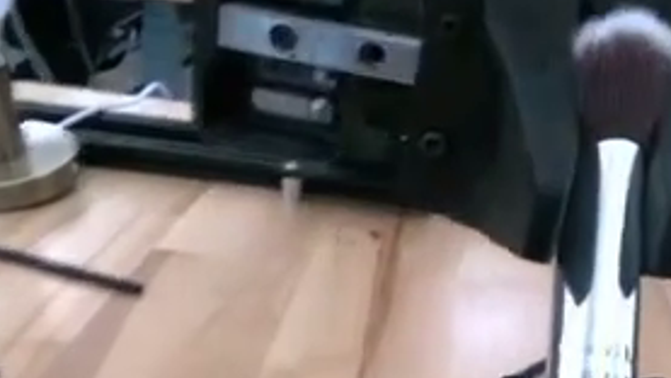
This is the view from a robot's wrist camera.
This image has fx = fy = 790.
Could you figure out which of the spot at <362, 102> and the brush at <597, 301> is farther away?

spot at <362, 102>

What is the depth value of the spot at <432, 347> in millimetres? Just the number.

410

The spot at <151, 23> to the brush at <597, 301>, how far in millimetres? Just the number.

2166

